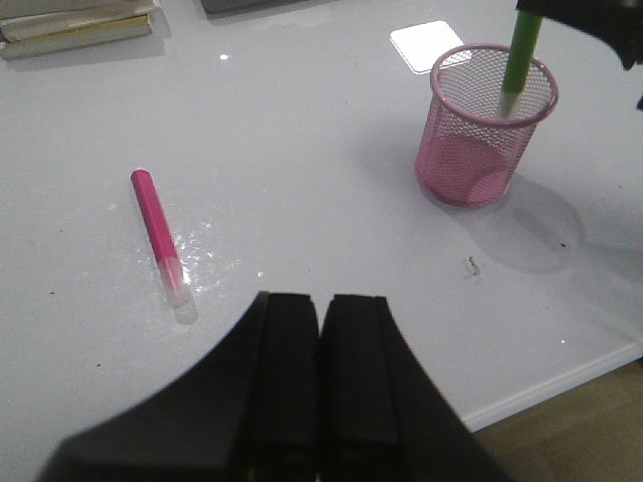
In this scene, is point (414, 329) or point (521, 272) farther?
point (521, 272)

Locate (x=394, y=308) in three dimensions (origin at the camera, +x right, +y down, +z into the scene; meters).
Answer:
(0.052, 0.065, 0.354)

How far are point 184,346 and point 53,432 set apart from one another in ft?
0.293

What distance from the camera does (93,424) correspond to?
0.307m

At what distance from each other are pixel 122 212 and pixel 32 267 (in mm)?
75

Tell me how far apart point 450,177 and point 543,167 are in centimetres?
10.4

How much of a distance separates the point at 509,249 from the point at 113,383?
0.982 ft

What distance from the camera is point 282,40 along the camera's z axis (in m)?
0.534

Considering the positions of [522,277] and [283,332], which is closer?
[283,332]

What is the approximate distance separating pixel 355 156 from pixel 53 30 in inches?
13.43

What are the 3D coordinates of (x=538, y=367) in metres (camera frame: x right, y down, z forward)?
(0.144, 0.099, 0.331)

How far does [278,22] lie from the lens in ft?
1.815

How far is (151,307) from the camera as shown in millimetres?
353

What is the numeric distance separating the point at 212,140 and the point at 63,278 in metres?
0.169

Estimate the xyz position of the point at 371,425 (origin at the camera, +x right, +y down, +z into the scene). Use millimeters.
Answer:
(7, 31, 74)

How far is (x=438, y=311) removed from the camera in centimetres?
35.3

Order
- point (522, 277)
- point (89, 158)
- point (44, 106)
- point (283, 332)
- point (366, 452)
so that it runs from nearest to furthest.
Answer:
1. point (366, 452)
2. point (283, 332)
3. point (522, 277)
4. point (89, 158)
5. point (44, 106)

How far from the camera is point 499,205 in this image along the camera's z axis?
0.408 meters

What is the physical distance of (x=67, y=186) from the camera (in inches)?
16.41

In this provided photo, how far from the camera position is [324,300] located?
35.8 cm

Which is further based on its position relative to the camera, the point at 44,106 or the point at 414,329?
the point at 44,106

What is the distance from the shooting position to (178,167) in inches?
16.93

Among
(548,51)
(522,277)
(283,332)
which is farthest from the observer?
(548,51)
